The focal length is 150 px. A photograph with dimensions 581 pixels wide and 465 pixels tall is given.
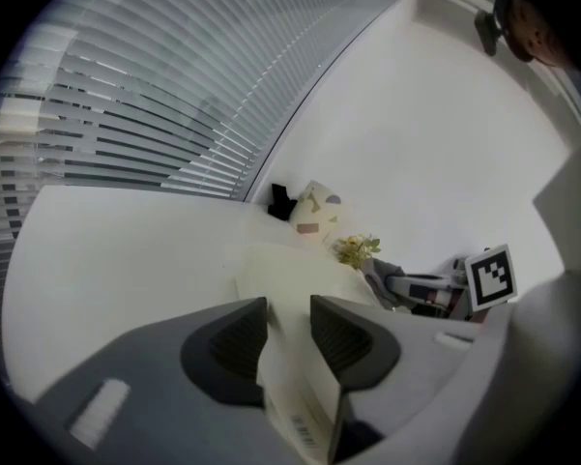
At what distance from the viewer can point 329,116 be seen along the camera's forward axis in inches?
20.46

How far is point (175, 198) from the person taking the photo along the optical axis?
0.249 metres

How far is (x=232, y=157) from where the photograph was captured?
14.73 inches

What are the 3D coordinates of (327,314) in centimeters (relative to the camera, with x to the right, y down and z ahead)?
(2.2, 5.0, 8.2)

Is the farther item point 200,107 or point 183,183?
point 183,183

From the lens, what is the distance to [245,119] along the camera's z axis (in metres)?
0.319

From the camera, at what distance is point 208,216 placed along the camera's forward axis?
0.275 m

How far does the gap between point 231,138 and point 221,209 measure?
195 mm

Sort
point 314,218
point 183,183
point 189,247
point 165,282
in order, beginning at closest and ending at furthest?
point 165,282 < point 189,247 < point 183,183 < point 314,218

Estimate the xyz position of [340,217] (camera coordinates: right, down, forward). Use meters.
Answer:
(0.189, -0.054, 0.530)

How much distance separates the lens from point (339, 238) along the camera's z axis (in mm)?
541

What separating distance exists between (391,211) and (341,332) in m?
0.645

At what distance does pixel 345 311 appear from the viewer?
7.1cm

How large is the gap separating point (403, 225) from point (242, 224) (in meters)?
0.625

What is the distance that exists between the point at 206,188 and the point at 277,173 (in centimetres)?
26.3

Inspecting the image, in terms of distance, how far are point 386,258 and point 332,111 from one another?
686mm

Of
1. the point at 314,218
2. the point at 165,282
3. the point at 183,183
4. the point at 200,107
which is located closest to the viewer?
the point at 165,282

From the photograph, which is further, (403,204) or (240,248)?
(403,204)

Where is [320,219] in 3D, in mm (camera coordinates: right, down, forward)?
(103, -43, 495)

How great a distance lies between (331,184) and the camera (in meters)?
0.653

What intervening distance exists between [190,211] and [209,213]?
4.2cm

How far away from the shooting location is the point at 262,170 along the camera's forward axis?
1.497 ft
